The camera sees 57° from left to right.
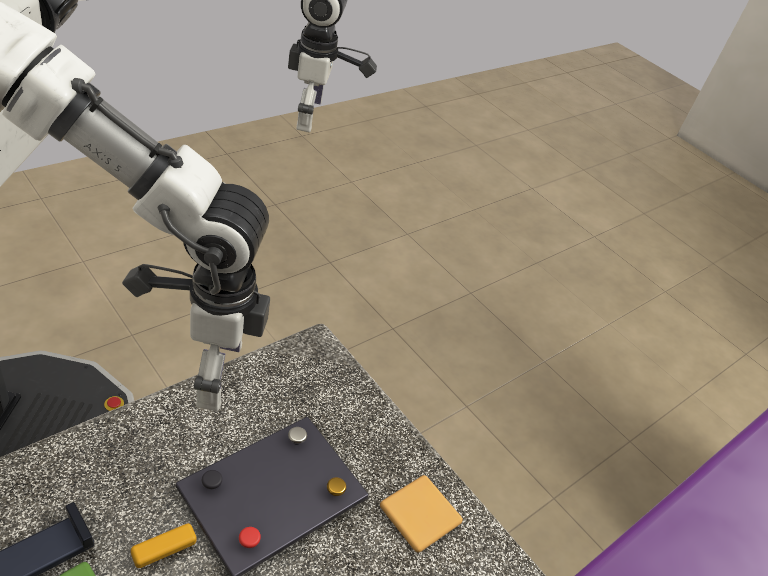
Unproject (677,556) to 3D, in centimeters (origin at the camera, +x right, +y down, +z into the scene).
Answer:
(7.2, 6.6, 17.5)

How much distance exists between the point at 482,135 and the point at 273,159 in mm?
1154

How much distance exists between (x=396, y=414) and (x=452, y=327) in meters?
1.51

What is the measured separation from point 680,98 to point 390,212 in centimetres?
251.7

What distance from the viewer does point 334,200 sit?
3.08m

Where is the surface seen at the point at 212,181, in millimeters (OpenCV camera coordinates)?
(-160, -99, 666)

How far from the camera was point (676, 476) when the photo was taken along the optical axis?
2339 mm

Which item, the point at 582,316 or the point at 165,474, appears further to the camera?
the point at 582,316

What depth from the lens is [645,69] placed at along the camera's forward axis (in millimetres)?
4779

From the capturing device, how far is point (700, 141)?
4.05 meters

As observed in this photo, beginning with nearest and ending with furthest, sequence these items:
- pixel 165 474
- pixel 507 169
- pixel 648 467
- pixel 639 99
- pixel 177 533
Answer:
pixel 177 533 → pixel 165 474 → pixel 648 467 → pixel 507 169 → pixel 639 99

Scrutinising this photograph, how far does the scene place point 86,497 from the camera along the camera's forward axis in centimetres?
95.5

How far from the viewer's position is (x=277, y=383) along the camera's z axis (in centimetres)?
115.2

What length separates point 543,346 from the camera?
2.67 meters

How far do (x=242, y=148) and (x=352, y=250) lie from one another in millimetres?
797

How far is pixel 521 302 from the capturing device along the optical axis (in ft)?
9.26

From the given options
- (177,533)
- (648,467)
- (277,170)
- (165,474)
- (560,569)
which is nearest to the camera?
(177,533)

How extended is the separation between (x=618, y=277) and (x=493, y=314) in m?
0.68

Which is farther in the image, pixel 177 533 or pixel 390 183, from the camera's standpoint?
pixel 390 183

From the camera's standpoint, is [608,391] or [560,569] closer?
[560,569]

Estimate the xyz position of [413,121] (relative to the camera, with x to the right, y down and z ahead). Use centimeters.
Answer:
(15.3, -86.2, 369.6)

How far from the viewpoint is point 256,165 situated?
315.6 cm

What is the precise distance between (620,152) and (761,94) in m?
0.75
